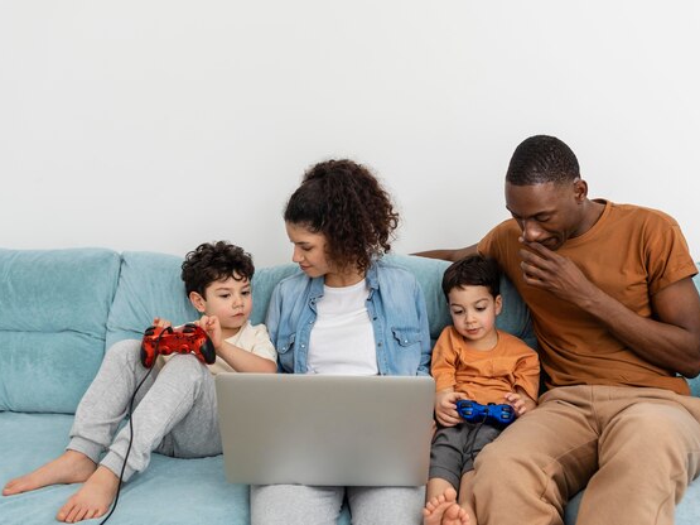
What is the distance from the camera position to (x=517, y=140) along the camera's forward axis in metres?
2.40

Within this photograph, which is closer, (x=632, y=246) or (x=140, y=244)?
(x=632, y=246)

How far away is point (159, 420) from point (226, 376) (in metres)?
0.36

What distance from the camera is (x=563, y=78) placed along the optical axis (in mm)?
2372

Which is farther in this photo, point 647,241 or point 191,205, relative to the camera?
point 191,205

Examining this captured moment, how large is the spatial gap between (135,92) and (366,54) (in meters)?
0.75

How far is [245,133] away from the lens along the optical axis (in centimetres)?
245

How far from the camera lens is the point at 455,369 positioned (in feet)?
6.41

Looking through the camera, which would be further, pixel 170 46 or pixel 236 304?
pixel 170 46

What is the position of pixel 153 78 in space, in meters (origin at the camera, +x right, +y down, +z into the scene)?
(-0.63, -0.58, 2.45)

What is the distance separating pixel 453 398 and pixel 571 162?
2.06ft

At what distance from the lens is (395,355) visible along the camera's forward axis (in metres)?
1.95

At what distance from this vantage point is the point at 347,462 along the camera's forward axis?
1.53m

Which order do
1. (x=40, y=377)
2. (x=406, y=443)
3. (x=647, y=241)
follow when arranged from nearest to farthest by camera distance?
(x=406, y=443) < (x=647, y=241) < (x=40, y=377)

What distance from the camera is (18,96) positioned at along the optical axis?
8.19ft

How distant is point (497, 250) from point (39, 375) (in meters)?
1.33

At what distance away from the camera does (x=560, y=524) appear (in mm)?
1520

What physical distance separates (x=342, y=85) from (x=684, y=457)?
4.84 feet

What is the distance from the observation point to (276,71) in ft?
7.92

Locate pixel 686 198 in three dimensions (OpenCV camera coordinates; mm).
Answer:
(1079, -204, 2426)

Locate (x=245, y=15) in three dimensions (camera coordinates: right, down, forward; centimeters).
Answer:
(-33, -77, 240)

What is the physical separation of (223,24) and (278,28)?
0.17 m

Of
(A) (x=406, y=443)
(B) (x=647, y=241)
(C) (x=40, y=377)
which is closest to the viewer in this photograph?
(A) (x=406, y=443)
